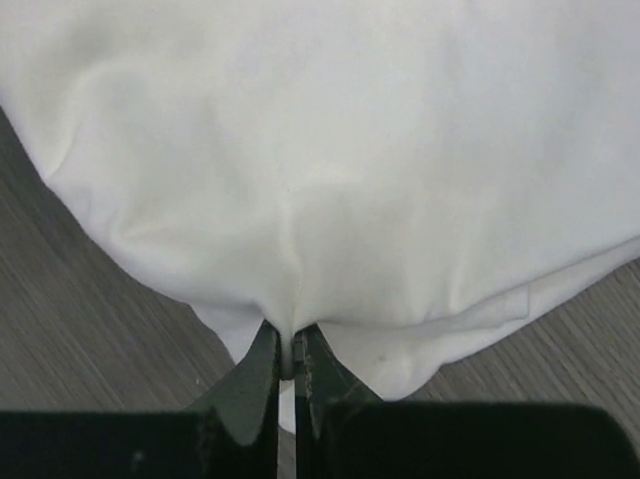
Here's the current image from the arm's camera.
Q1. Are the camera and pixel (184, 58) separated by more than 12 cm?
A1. yes

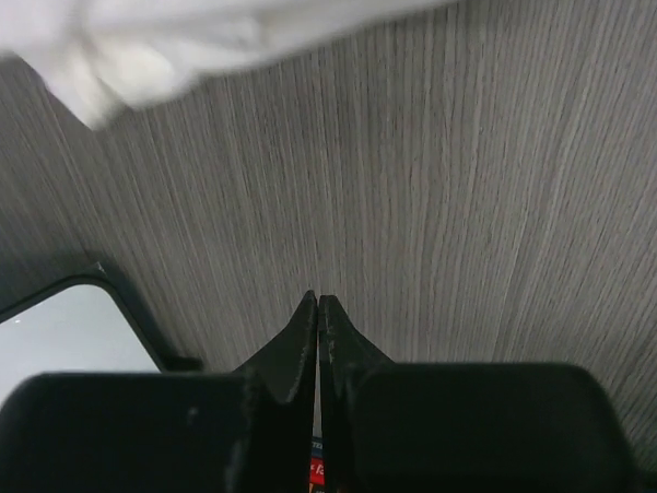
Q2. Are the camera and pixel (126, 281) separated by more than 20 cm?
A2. yes

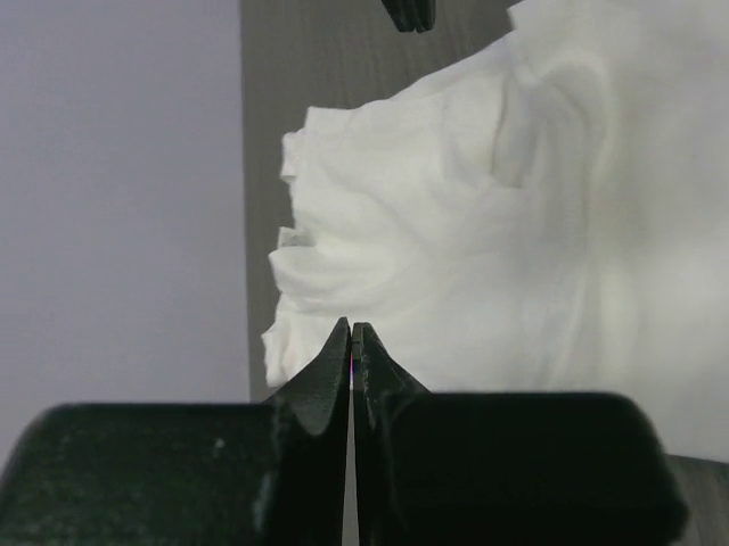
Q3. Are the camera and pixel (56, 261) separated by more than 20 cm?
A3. yes

